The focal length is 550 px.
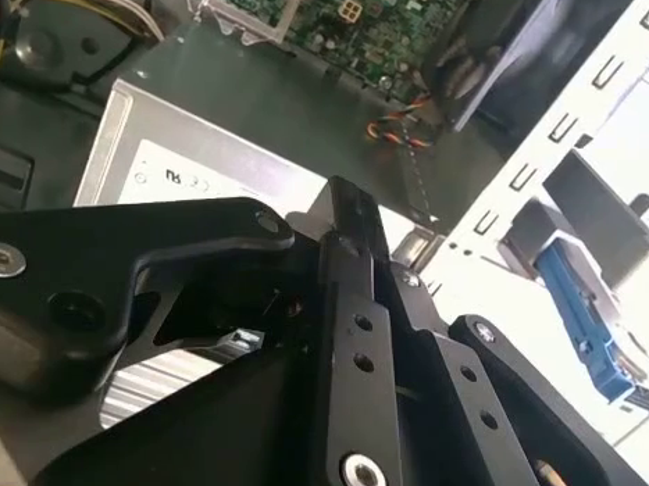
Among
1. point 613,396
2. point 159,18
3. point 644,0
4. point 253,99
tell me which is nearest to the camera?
point 644,0

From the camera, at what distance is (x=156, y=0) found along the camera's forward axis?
324 millimetres

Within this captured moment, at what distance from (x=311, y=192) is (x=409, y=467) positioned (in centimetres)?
15.6

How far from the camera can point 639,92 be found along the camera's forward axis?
0.345 meters

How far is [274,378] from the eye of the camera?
8.2 cm

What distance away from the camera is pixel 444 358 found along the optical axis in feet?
0.300

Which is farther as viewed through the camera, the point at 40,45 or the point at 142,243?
the point at 40,45

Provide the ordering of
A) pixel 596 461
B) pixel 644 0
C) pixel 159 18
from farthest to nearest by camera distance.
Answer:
pixel 159 18
pixel 644 0
pixel 596 461

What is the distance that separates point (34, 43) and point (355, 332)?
0.344 metres

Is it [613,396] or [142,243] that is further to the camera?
[613,396]

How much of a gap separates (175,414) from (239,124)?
0.166m

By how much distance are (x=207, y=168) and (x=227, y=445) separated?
0.163m

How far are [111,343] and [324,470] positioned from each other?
0.030 metres

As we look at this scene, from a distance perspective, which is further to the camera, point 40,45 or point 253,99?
point 40,45

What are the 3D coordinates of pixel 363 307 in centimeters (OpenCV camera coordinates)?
(0.7, 1.1, 9.6)

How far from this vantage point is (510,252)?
400 mm

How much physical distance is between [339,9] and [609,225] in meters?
0.193

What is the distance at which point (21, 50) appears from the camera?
0.342 metres

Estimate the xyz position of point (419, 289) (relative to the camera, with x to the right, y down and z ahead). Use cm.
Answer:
(2.1, 1.0, 12.2)

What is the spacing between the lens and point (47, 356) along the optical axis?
0.064 metres

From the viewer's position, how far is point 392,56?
1.088ft

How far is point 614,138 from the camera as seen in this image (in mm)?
363

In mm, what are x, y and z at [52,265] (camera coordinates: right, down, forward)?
(-37, 3, 75)
